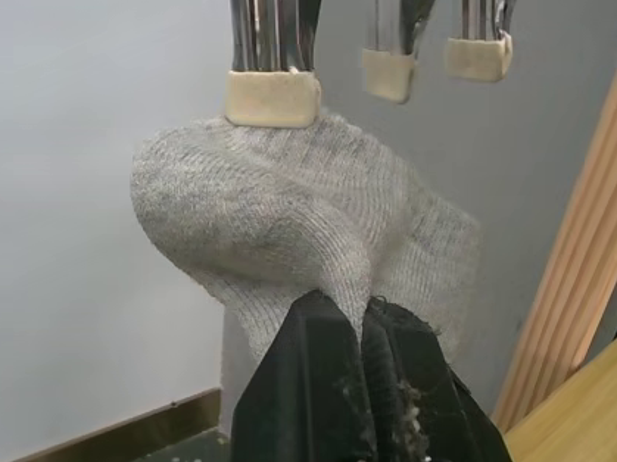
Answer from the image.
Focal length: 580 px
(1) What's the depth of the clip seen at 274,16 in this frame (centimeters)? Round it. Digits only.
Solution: 12
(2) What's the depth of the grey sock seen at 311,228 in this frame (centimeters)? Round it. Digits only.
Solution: 10
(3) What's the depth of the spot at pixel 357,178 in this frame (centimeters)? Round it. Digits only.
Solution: 12
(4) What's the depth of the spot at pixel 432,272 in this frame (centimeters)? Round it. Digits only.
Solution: 13
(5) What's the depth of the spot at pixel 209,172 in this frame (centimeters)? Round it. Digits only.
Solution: 10
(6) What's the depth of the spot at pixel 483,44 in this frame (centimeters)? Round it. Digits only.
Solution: 19
